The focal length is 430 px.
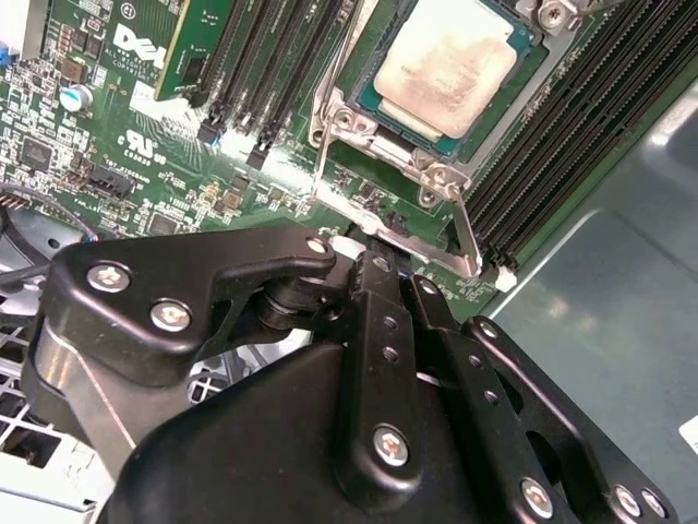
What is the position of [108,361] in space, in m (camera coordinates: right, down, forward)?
(-0.037, 0.016, 0.066)

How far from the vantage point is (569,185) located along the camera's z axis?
0.192m

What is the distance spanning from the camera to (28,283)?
23.8 centimetres

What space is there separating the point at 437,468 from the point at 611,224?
154 mm

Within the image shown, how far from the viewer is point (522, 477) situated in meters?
0.068

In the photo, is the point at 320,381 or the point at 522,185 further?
the point at 522,185

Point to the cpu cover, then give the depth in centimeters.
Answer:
[432,173], 18.3 centimeters

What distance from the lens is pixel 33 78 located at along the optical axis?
0.167 meters

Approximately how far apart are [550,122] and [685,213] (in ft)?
0.196

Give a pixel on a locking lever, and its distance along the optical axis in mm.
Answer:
(467, 231), 185 mm

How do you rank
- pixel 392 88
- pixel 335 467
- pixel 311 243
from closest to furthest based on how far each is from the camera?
pixel 335 467 < pixel 311 243 < pixel 392 88

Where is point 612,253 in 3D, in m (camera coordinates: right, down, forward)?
(0.107, -0.003, 0.174)

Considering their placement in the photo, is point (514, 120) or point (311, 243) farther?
point (514, 120)

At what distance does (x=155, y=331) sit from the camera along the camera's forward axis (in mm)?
65

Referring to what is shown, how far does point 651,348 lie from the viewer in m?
0.143

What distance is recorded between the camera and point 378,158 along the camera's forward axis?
0.604 ft

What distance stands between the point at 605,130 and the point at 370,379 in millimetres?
167

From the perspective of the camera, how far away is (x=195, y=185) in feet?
0.630

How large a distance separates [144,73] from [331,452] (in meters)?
0.164
